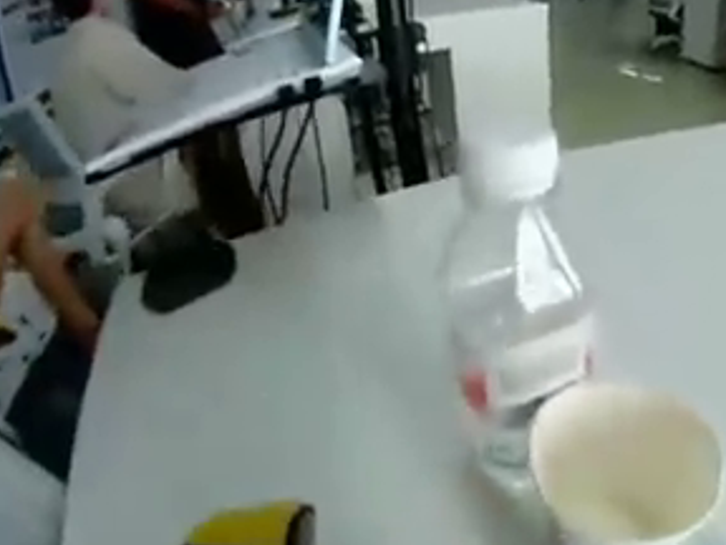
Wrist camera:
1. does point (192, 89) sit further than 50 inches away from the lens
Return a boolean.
false
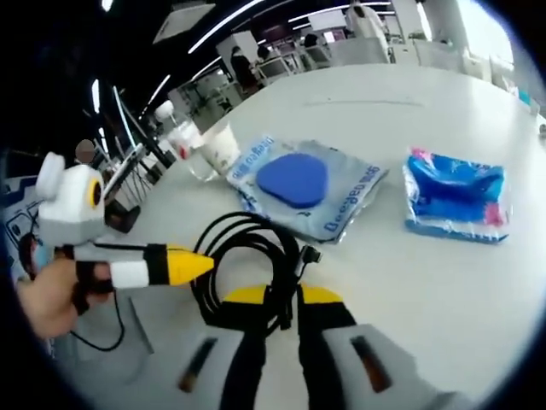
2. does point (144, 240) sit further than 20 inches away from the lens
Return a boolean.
false
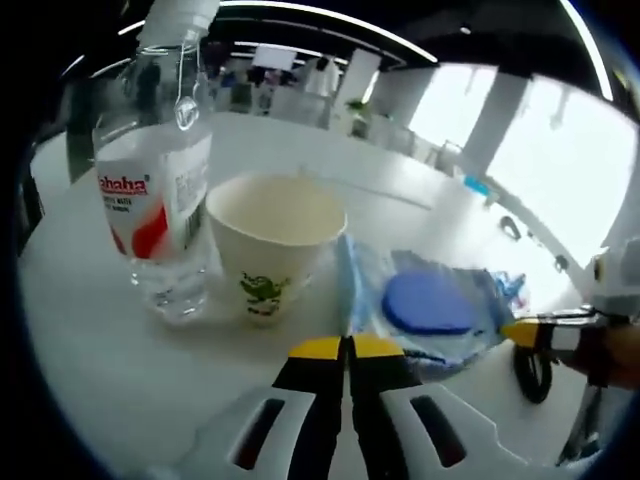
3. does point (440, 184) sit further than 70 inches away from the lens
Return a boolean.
false
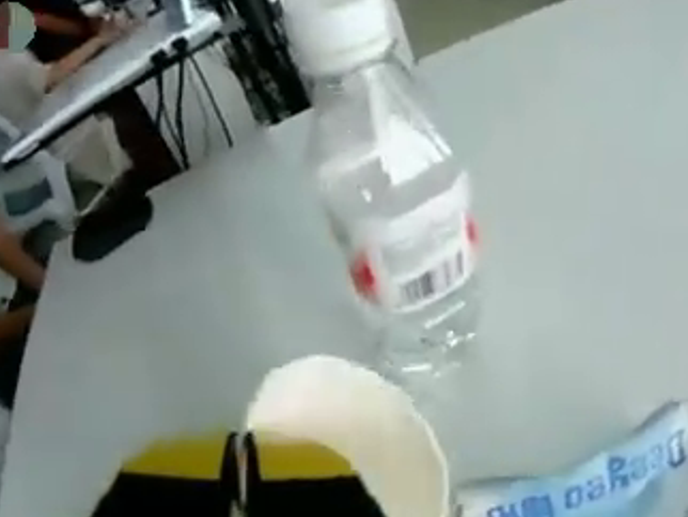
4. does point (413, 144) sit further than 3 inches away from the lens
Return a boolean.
true
